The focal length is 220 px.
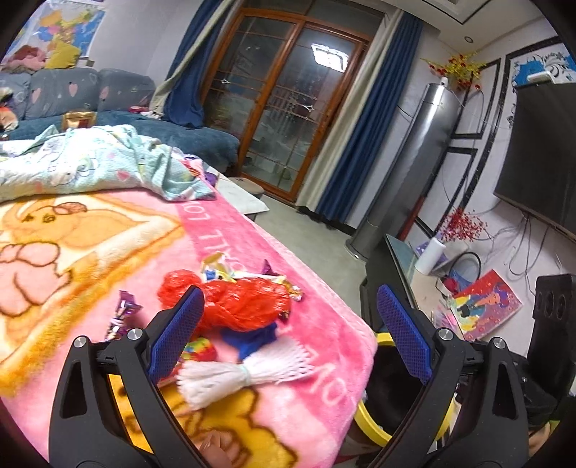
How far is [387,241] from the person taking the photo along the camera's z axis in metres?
1.310

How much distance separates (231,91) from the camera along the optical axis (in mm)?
2270

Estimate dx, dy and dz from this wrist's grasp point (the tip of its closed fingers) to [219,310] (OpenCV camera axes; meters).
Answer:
(-0.066, 0.044, 0.067)

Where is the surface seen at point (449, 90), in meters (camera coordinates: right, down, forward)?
(1.391, -1.197, 1.242)

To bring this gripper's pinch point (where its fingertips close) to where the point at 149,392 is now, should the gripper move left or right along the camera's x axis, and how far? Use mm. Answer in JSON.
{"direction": "left", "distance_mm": 39}

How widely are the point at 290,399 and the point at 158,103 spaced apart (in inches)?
104.92

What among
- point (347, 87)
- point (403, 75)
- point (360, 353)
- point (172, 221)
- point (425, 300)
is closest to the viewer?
point (360, 353)

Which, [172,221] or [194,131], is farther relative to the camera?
[194,131]

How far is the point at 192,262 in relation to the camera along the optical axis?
1.023ft

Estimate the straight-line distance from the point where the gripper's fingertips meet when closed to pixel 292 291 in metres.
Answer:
0.221

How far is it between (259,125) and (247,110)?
0.787ft

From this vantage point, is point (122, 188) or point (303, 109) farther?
point (303, 109)

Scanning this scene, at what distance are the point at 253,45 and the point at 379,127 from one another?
1804mm

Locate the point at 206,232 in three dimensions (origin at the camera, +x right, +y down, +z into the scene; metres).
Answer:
(-0.151, 0.006, 0.396)

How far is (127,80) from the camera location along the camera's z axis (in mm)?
1713

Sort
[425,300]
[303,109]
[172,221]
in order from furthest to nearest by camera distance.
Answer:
[303,109] > [425,300] > [172,221]

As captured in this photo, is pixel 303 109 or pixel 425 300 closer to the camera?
pixel 425 300

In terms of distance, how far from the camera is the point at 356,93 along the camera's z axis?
1729mm

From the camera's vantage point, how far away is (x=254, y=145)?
251.5cm

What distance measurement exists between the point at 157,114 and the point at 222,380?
8.420ft

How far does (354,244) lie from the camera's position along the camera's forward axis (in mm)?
1995

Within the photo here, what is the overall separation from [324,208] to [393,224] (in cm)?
70.5

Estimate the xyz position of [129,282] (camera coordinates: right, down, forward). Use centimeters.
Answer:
(-20.2, 6.8, 22.3)

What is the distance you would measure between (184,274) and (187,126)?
2200 millimetres

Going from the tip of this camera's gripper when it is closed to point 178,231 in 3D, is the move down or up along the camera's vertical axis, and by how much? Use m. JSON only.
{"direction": "up", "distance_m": 0.031}

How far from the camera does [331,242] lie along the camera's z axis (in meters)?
2.017

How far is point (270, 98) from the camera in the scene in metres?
2.259
